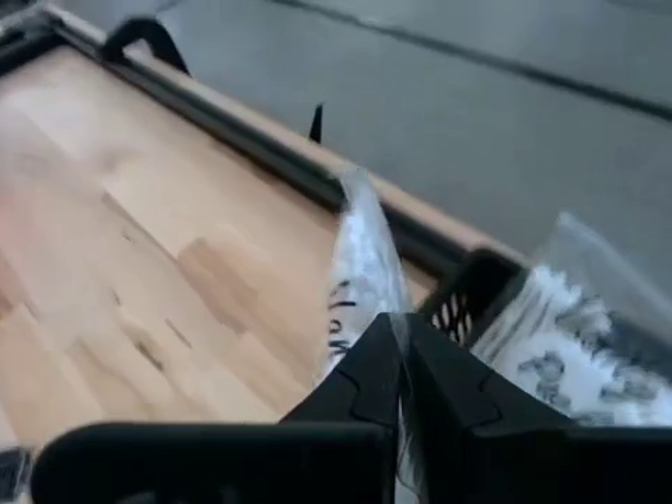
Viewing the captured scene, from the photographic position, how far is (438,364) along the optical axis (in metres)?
0.077

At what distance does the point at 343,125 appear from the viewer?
70.91 inches

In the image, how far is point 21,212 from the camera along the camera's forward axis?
407 millimetres

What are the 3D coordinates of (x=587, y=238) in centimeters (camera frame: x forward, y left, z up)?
(17.2, -9.8, 0.5)

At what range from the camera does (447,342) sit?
86 mm

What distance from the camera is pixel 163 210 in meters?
0.368

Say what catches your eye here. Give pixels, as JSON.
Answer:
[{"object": "thin clear packet", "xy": [360, 280]}]

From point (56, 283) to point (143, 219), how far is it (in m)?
0.077

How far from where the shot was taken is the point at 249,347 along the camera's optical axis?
27.4cm

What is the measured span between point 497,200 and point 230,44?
5.769 ft

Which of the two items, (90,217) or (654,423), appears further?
(90,217)

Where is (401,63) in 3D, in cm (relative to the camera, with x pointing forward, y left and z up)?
(199.0, -28.8, 82.8)

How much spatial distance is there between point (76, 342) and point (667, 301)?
32.8 centimetres

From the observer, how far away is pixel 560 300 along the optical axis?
0.561ft

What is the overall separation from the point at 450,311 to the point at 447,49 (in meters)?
2.055

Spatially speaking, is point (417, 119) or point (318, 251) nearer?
point (318, 251)

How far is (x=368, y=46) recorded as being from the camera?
6.986 feet

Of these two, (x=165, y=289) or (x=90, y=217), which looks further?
(x=90, y=217)
